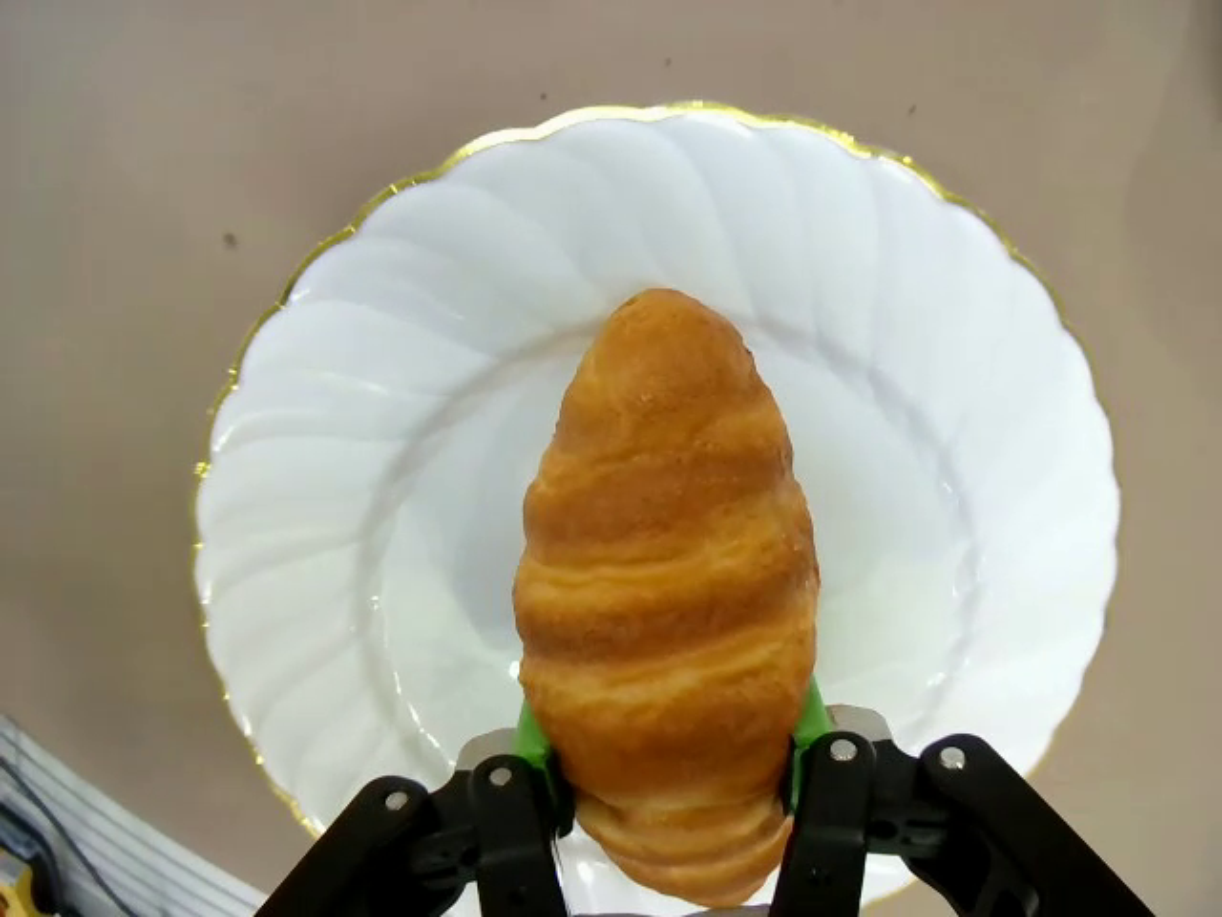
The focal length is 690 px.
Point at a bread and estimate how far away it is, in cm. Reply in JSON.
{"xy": [669, 581], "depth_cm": 10.9}
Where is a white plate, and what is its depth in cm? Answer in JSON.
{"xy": [388, 415], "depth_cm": 13.3}
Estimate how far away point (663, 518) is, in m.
0.110
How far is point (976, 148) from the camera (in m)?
0.127
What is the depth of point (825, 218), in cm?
12.0
